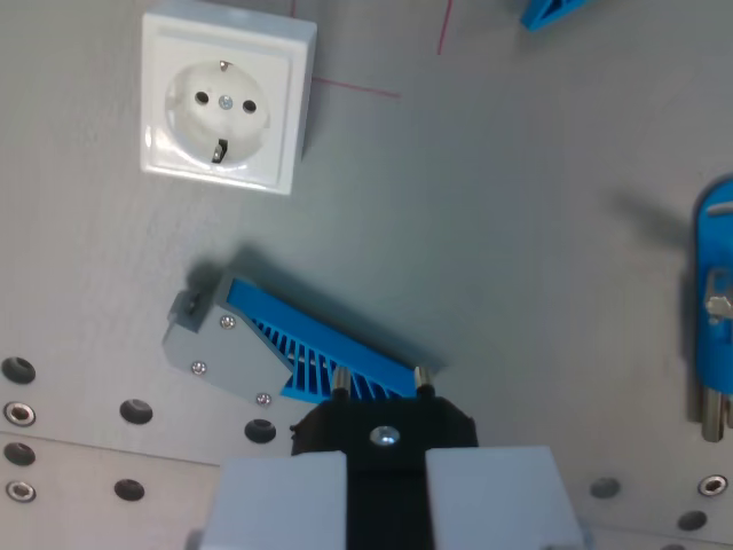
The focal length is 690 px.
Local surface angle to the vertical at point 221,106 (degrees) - 82 deg
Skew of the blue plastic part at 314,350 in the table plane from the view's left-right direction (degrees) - 33 deg
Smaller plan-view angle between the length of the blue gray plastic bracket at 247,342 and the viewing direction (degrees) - 59 deg
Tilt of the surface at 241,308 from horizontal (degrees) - 89 deg
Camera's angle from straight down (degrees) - 28 deg
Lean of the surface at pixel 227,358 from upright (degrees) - 89 deg
